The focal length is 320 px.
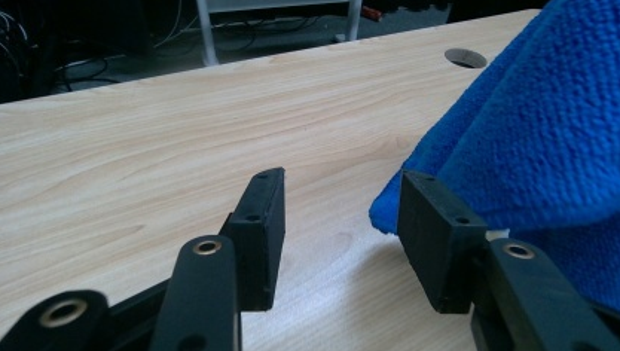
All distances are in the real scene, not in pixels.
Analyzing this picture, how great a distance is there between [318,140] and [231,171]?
76 millimetres

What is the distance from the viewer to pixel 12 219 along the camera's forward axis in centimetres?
20.1

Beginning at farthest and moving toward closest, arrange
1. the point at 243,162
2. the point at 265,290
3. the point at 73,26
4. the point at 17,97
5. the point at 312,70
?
1. the point at 73,26
2. the point at 17,97
3. the point at 312,70
4. the point at 243,162
5. the point at 265,290

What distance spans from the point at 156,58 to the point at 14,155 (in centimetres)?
153.6

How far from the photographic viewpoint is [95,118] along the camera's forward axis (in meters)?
0.271

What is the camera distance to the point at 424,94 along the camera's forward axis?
0.324 metres

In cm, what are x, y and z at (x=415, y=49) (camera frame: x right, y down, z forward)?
(12.8, -15.3, 39.1)

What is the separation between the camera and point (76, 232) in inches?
7.74

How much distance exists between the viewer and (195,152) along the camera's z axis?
0.821 feet

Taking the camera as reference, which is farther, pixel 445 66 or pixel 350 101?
pixel 445 66

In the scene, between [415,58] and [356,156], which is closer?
[356,156]

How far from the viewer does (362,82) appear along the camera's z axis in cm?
33.2

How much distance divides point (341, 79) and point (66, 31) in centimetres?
168.3

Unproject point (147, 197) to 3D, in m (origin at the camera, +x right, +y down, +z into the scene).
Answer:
(-0.110, 0.015, 0.218)

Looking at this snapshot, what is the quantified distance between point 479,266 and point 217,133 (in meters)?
0.234

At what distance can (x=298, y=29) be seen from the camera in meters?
1.880

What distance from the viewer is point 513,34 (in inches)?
17.34

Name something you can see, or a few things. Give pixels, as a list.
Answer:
- cloth (533,133)
